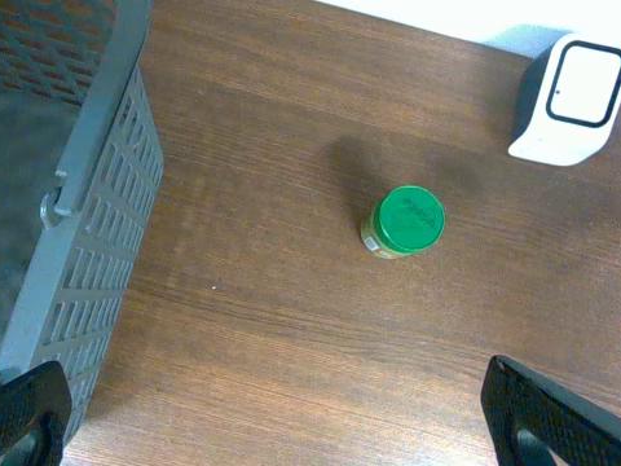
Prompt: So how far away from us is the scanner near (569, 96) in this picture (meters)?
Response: 0.488m

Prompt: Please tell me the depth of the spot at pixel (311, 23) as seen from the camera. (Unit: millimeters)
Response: 549mm

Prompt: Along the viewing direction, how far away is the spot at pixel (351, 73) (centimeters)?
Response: 54.4cm

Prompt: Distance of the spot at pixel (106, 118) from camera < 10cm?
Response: no

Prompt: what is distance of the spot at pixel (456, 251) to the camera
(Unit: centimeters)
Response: 52.0cm

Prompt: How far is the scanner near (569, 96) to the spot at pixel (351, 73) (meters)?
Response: 0.250m

